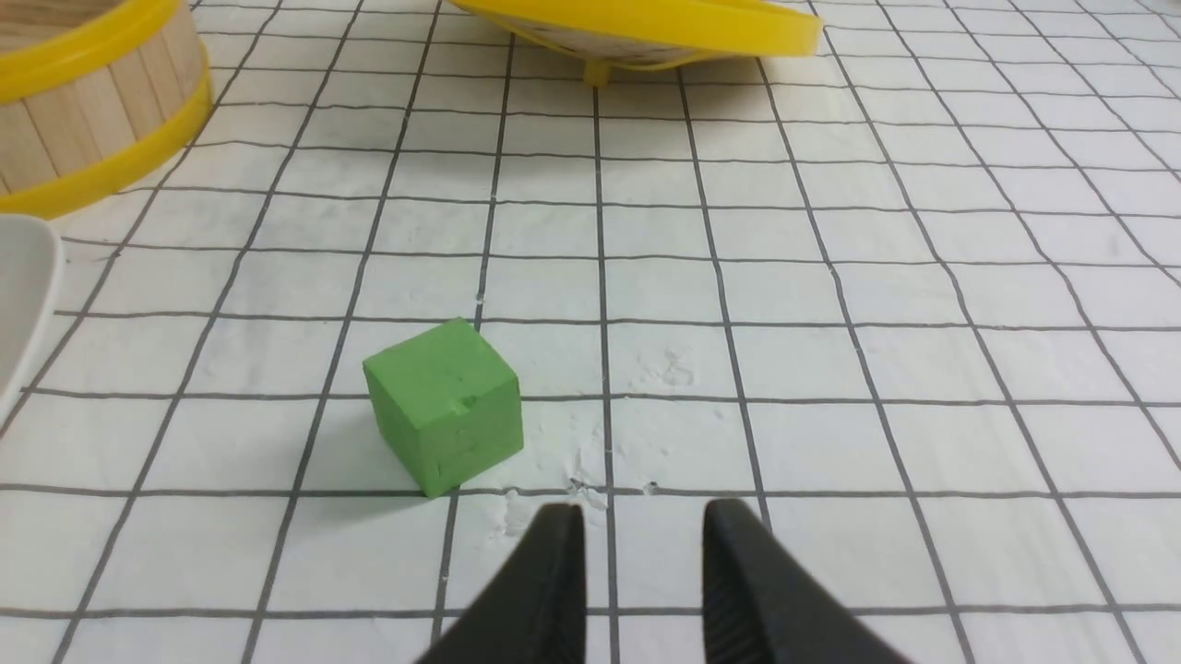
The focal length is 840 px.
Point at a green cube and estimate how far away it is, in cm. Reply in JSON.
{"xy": [446, 405], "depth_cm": 23.8}
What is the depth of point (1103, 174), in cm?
40.4
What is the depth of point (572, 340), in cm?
30.9
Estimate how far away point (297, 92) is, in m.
0.44
